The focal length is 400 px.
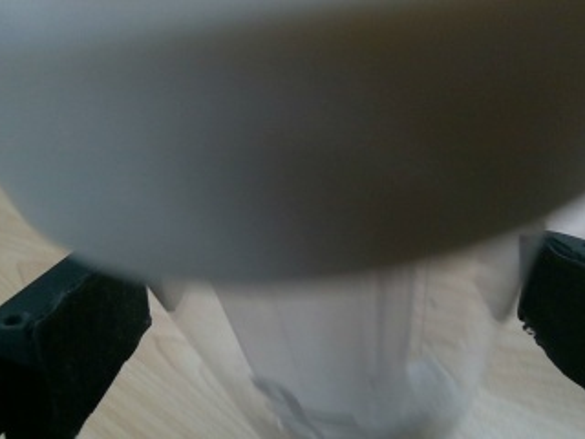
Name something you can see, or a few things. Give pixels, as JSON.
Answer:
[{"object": "cup", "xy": [342, 357]}]

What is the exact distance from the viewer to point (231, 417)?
16.9 cm

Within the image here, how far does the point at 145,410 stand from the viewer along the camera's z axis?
17.9cm

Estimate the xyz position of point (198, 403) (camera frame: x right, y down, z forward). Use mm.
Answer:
(-42, 81, 176)

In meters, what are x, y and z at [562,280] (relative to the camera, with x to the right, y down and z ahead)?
(0.050, 0.011, 0.072)

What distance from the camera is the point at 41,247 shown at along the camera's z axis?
27.3 centimetres

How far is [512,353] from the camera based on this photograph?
0.165 meters

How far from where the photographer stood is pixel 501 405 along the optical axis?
15.2 centimetres

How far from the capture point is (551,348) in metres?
0.076

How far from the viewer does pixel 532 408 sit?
0.489ft

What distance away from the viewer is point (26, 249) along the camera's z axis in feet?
0.899
